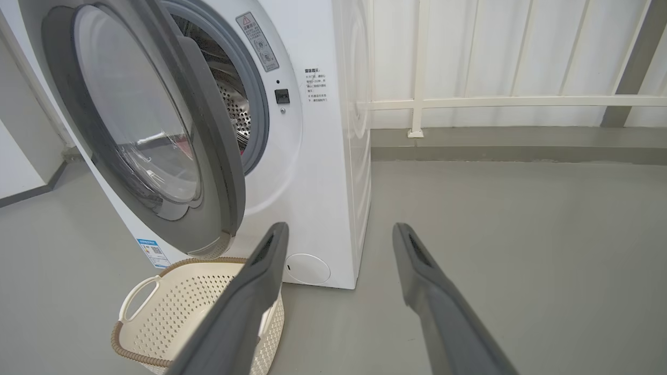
Seen from the camera, pixel (71,206) lies at a depth of one thousand two hundred fifty-seven millimetres.
For pixel (595,352) versus pixel (371,241), closer to the camera is pixel (595,352).
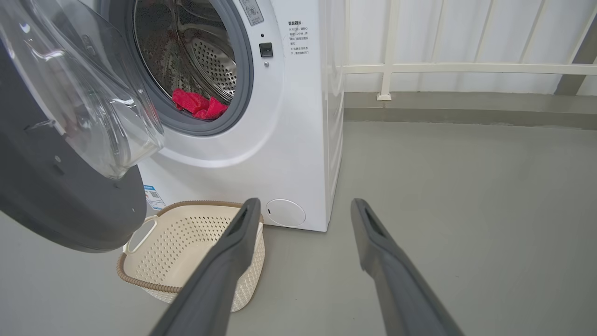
Seen from the camera, pixel (454,205) lies at a depth of six hundred ninety-seven millimetres.
For pixel (345,69) versus pixel (149,31), closer to the camera is pixel (149,31).
